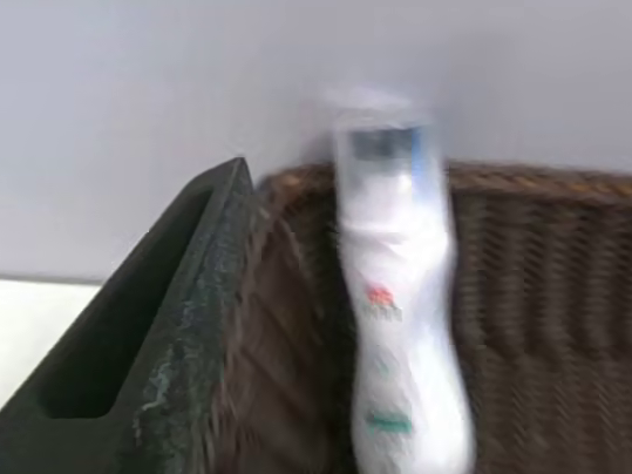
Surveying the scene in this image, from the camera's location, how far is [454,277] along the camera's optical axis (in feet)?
1.138

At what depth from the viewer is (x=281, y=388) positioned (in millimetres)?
318

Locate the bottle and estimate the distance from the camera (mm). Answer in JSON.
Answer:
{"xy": [399, 311], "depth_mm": 287}

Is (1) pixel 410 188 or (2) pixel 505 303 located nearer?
(1) pixel 410 188

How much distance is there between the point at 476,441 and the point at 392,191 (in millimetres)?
131

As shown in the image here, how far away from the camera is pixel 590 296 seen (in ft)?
1.127

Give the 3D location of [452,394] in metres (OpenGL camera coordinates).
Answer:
(0.054, -0.062, -0.297)

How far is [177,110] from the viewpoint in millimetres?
326

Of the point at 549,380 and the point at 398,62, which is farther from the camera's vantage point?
the point at 549,380

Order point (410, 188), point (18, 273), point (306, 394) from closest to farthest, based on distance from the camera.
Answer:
1. point (410, 188)
2. point (306, 394)
3. point (18, 273)

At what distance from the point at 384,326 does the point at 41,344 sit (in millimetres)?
206

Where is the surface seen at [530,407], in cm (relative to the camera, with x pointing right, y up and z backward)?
(10.0, -8.0, -34.5)

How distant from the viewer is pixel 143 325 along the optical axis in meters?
0.095

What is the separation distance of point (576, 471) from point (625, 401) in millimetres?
43

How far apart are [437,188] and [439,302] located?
4.5 cm

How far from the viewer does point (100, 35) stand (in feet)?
0.989

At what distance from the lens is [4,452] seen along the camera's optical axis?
77mm

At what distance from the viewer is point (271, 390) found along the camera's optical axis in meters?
0.308
